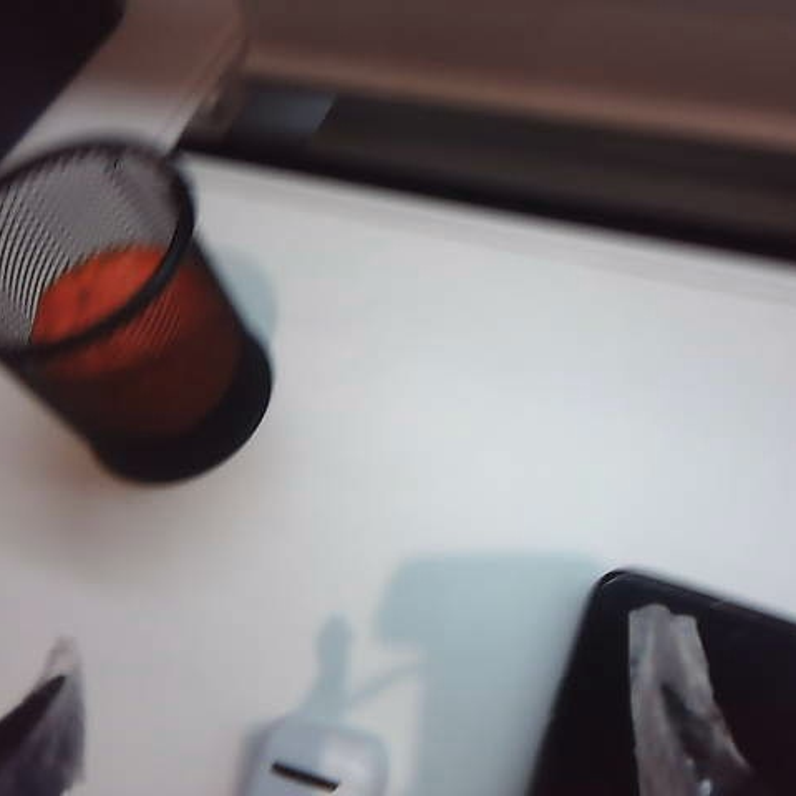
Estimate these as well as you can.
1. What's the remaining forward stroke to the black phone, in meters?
roughly 0.093 metres
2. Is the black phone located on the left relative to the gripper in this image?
no
